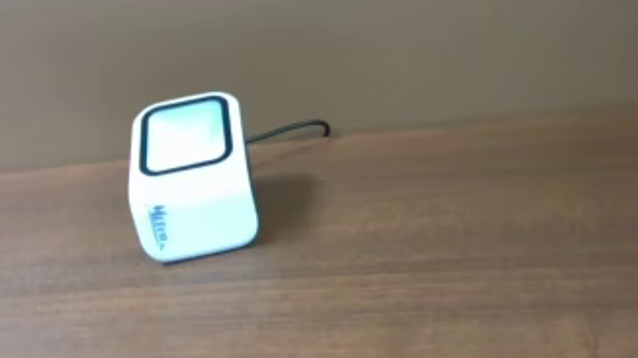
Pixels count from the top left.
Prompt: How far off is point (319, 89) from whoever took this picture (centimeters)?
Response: 61.7cm.

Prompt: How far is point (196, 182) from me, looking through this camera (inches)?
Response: 18.3in.

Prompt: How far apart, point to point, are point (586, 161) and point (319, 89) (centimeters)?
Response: 25.3cm.

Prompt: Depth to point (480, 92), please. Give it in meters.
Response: 0.597m.

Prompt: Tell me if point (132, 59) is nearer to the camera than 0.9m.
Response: Yes.

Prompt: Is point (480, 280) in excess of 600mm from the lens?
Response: No.

